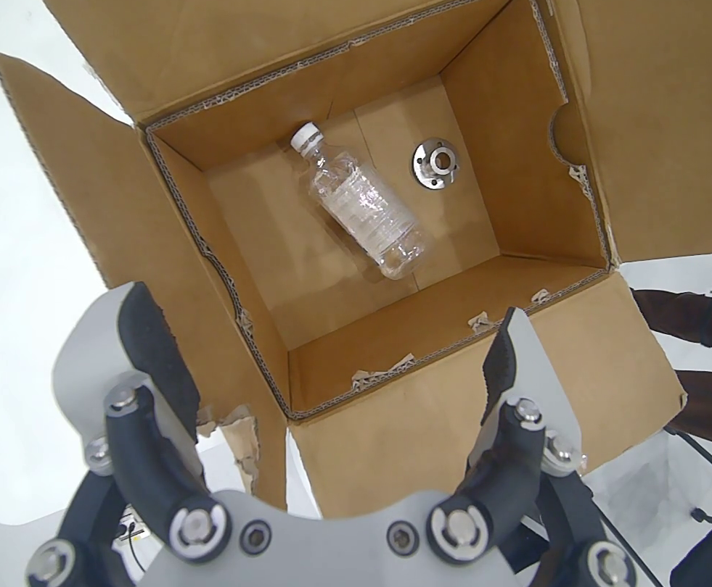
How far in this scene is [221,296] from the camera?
0.785 ft

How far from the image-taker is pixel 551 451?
87 millimetres

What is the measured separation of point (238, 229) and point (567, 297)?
324 mm

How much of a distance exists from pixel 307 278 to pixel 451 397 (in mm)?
209

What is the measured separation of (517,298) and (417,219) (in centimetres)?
13.6

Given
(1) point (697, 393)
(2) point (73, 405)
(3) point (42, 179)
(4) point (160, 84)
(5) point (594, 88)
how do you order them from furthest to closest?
(1) point (697, 393) → (3) point (42, 179) → (5) point (594, 88) → (4) point (160, 84) → (2) point (73, 405)

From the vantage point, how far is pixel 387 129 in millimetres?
390

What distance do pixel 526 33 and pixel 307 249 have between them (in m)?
0.274

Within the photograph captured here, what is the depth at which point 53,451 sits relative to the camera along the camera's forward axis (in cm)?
37.5

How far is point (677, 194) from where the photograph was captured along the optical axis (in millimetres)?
248

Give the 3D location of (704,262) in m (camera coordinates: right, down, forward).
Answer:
(1.328, -0.117, 1.314)

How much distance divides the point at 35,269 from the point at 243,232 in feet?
0.756

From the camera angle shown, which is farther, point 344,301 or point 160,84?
point 344,301

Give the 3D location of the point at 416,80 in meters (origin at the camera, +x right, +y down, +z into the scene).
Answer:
(0.066, -0.230, 0.374)

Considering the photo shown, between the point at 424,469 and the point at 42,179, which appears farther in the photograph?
the point at 42,179

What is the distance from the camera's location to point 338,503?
250 millimetres

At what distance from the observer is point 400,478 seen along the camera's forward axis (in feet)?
0.833

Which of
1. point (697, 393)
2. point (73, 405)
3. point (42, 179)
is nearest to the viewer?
point (73, 405)

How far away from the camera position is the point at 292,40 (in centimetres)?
21.1

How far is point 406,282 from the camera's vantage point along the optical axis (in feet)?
1.390

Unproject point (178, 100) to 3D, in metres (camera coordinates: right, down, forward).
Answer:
(-0.114, -0.124, 0.210)

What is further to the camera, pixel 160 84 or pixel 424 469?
pixel 424 469

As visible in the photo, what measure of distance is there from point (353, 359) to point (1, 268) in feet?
1.287
